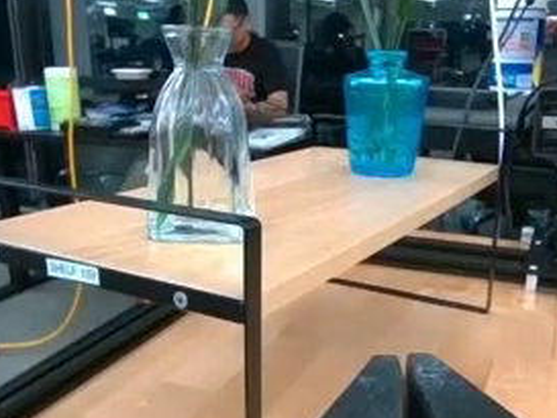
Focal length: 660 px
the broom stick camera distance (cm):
broom stick not visible
the blue vase z distance from camera (cm):
53.7
